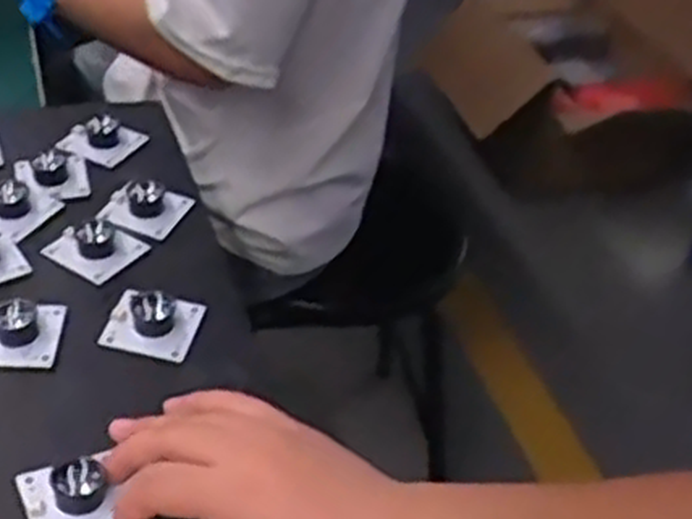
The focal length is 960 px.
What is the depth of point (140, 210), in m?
0.547
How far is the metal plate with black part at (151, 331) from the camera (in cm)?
48.1
